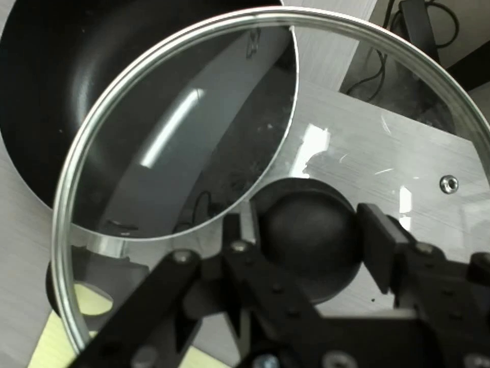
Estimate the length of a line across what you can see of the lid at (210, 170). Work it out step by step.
Physical span ≈ 24.6 cm
Edges: (55, 201), (483, 117)
Apparent span = √((483 − 55)² + (201 − 117)²) = 436 px
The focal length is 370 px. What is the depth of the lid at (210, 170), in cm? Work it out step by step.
Distance from the camera = focal length × physical span / apparent span = 370 × 24.6 / 436 = 20.9 cm
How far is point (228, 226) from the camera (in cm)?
14.5
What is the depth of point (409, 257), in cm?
12.2
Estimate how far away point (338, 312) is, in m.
0.37
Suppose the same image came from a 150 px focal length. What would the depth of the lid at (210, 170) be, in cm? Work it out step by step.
Distance from the camera = focal length × physical span / apparent span = 150 × 24.6 / 436 = 8.5 cm
